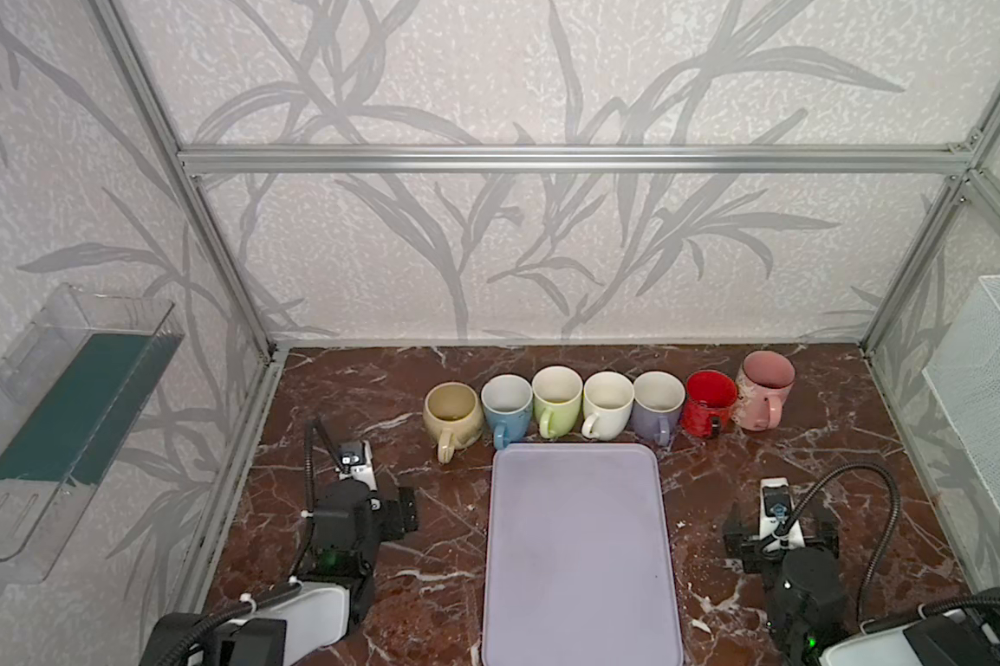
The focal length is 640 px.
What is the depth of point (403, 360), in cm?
122.5
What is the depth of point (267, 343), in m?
1.254
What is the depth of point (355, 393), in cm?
116.8
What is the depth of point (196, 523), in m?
1.046
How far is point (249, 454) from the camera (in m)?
1.102
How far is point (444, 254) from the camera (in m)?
1.128
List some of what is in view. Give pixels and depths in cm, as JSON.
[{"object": "blue mug", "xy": [506, 398], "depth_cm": 106.4}, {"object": "white mug", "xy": [607, 396], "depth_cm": 107.6}, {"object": "lavender mug", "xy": [659, 395], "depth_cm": 107.9}, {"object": "aluminium cage frame", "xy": [195, 160], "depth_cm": 95.9}]
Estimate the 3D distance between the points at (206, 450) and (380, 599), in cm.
43.6
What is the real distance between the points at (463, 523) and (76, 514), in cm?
50.4
